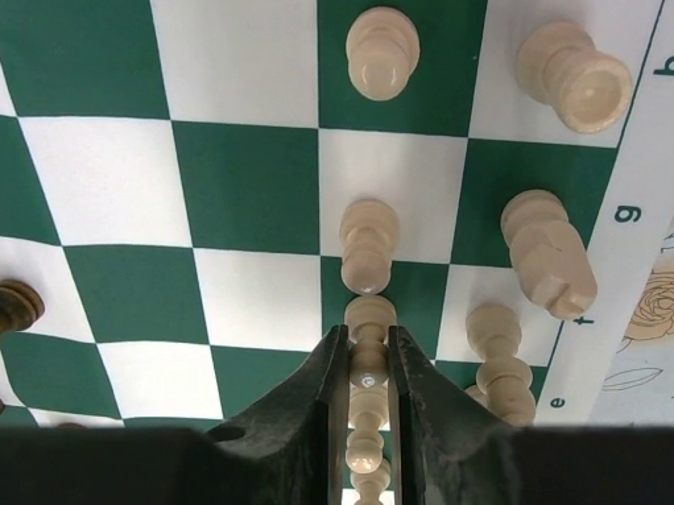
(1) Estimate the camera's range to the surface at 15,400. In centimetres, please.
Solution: 19.5 centimetres
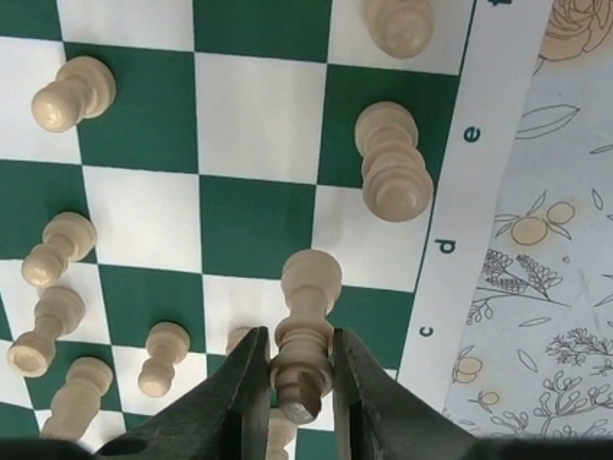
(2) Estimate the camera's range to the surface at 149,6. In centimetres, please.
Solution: 15.7 centimetres
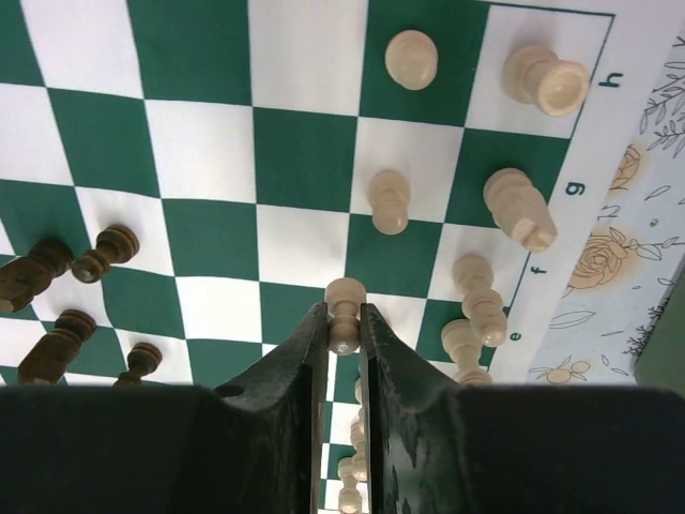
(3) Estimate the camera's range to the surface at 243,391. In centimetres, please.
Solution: 7.5 centimetres
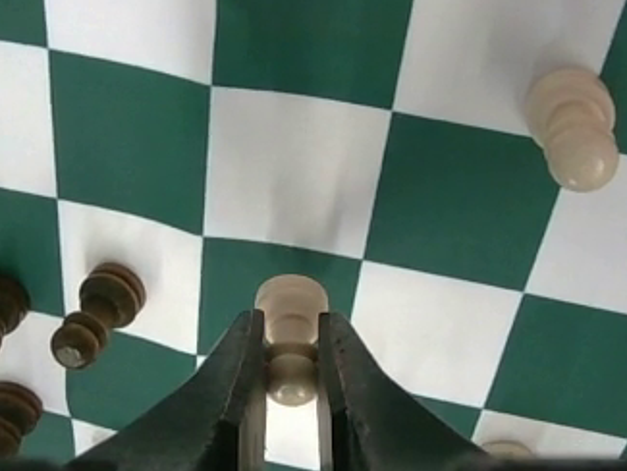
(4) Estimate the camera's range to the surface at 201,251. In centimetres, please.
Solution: 18.0 centimetres
